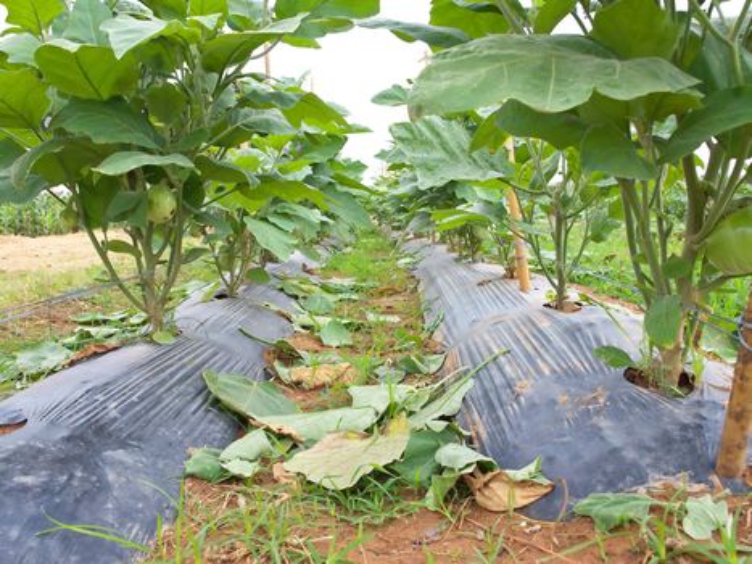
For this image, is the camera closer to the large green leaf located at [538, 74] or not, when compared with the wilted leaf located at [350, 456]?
yes
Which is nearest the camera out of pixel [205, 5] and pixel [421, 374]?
pixel [205, 5]
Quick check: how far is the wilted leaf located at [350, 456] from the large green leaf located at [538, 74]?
69 centimeters
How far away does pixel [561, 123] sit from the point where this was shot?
136 centimeters
